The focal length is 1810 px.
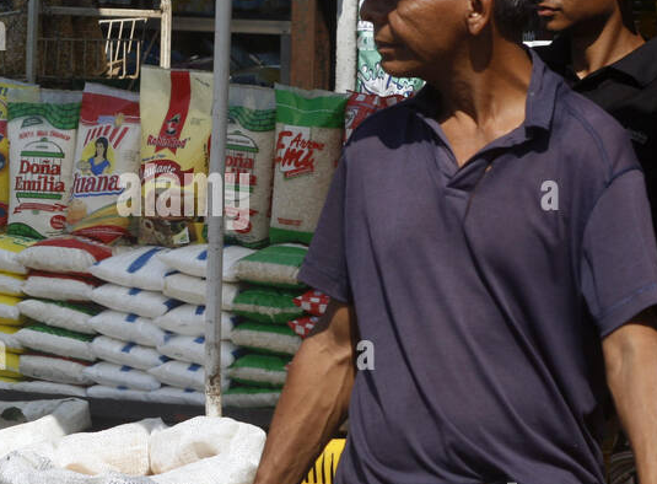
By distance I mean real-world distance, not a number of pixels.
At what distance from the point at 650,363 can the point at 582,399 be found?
0.14 meters

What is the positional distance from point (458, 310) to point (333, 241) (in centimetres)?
32

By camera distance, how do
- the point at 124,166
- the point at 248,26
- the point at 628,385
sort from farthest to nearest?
1. the point at 248,26
2. the point at 124,166
3. the point at 628,385

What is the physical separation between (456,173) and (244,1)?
428 centimetres

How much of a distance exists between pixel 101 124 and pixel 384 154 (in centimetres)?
262

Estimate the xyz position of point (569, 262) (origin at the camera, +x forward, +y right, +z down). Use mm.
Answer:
(3085, 403, 34)

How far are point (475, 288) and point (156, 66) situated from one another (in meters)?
2.92

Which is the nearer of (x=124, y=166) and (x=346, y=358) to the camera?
(x=346, y=358)

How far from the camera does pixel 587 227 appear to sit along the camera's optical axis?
3090 mm

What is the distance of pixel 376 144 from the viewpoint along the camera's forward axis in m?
3.22

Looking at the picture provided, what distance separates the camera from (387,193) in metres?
3.14

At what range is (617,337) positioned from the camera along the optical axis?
3069 mm

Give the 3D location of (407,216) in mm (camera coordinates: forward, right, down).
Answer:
(3099, 133, -43)

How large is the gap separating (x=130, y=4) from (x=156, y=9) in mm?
131

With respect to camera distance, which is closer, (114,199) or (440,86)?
(440,86)

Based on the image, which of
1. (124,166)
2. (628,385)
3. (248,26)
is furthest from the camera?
(248,26)

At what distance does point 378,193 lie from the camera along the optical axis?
10.3 ft

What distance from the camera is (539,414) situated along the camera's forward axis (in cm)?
304

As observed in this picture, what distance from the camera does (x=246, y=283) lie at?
208 inches

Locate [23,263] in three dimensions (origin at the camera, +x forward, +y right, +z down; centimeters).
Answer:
(559, -95, 7)

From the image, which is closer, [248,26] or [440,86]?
[440,86]

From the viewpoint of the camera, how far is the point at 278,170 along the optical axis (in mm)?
5382

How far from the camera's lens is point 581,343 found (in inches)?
124
